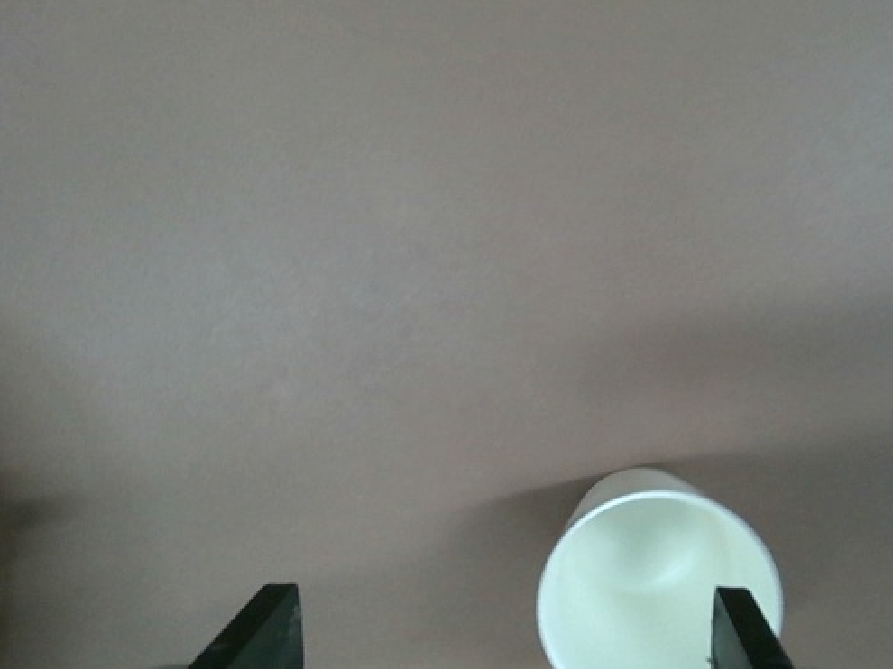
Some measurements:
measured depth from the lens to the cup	30.5 cm
